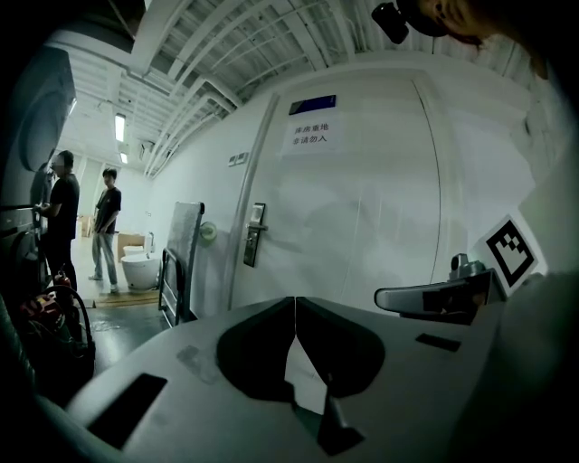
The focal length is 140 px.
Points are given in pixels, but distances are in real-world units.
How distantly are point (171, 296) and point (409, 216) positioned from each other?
1506 millimetres

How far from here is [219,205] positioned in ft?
3.076

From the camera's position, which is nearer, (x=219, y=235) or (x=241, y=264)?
(x=241, y=264)

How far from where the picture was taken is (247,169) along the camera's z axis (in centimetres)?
79.5

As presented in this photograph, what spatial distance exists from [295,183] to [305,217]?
0.175 meters

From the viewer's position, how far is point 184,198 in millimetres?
1361

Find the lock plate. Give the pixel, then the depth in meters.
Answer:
[255,234], 0.673 meters

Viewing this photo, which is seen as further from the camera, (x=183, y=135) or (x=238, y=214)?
(x=183, y=135)

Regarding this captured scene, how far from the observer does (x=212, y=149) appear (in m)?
1.182

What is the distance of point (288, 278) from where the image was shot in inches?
22.58

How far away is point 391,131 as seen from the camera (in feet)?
1.412

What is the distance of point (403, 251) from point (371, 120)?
582mm

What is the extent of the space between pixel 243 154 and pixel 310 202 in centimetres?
67.8

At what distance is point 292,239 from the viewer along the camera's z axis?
586mm

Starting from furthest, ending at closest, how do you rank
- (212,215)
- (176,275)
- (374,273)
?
(212,215)
(176,275)
(374,273)

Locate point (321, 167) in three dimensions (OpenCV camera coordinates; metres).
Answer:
(0.131, -0.274, 0.561)

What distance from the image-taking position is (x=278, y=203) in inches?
25.32

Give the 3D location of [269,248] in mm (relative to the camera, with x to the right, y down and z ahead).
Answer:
(-107, 85, 637)
